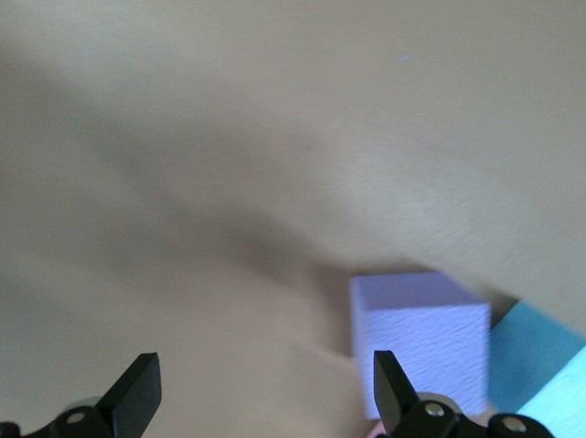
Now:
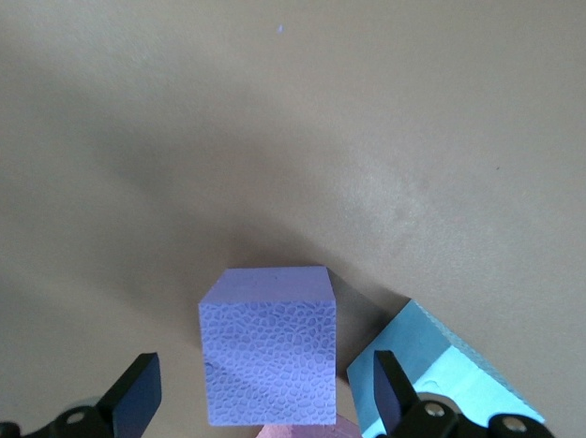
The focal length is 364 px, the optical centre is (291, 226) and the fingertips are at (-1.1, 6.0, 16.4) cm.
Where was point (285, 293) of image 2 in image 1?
[434, 299]
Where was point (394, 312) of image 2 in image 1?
[504, 311]
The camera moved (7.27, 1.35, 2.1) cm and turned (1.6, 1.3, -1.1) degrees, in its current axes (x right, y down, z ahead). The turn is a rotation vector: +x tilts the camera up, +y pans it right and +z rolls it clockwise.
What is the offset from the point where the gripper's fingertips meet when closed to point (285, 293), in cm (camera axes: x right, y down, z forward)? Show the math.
Match in image 1: (434, 299)
Lens distortion: small
Corrected for the turn = (434, 299) rotated by (-1.6, -1.3, 1.1) degrees = (424, 312)
Disparity in x = 424 - 285 = 139 px
Pixels from centre = 424 - 291 = 133 px
Depth = (focal length * move right - pixels from centre * move ahead) / disparity = (364 * 7.27 - 133 * 2.1) / 139 = (2646.28 - 279.3) / 139 = 2366.98 / 139 = 17.0 cm
Right of the camera = (x - centre x) * depth / focal length = (285 - 291) * 17.0 / 364 = -0.3 cm
Down from the camera = (y - centre y) * depth / focal length = (293 - 226) * 17.0 / 364 = 3.1 cm
Offset = (right, down, depth) - fingertips = (-0.3, 3.1, 17.0) - (-1.1, 6.0, 16.4) = (0.8, -2.9, 0.6) cm
If I closed now, would that point be between the fingertips? no
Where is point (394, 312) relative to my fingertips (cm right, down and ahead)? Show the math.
Match in image 1: (504, 311)
Lens distortion: small
Corrected for the turn = (504, 311) rotated by (-1.6, -1.3, 1.1) degrees = (493, 325)
Disparity in x = 493 - 394 = 99 px
Pixels from centre = 493 - 291 = 202 px
Depth = (focal length * move right - pixels from centre * move ahead) / disparity = (364 * 7.27 - 202 * 2.1) / 99 = (2646.28 - 424.2) / 99 = 2222.08 / 99 = 22.4 cm
Right of the camera = (x - centre x) * depth / focal length = (394 - 291) * 22.4 / 364 = 6.3 cm
Down from the camera = (y - centre y) * depth / focal length = (312 - 226) * 22.4 / 364 = 5.3 cm
Offset = (right, down, depth) - fingertips = (6.3, 5.3, 22.4) - (-1.1, 6.0, 16.4) = (7.4, -0.7, 6.0) cm
If I closed now, would that point be between the fingertips? no
